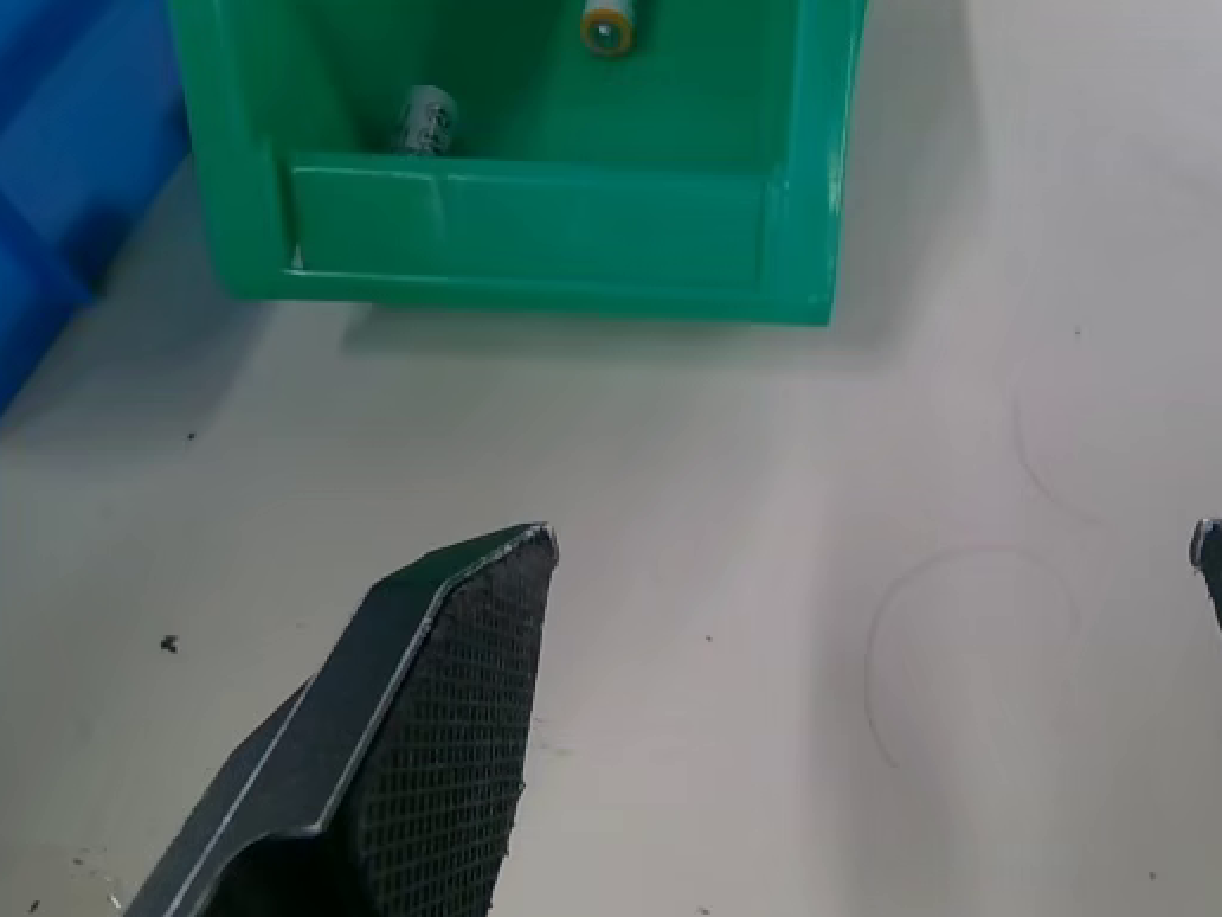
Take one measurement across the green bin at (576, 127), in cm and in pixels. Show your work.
Real span ≈ 12.2 cm
Endpoints: (193, 127), (846, 127)
Apparent span = 846 - 193 = 653 px
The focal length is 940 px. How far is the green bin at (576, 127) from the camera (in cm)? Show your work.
Distance = focal length × real span / apparent span = 940 × 12.2 / 653 = 17.6 cm
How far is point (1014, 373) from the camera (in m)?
0.198
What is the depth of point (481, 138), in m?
0.223
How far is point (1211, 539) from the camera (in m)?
0.098
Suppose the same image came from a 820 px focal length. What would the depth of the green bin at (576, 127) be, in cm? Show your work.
Distance = focal length × real span / apparent span = 820 × 12.2 / 653 = 15.3 cm
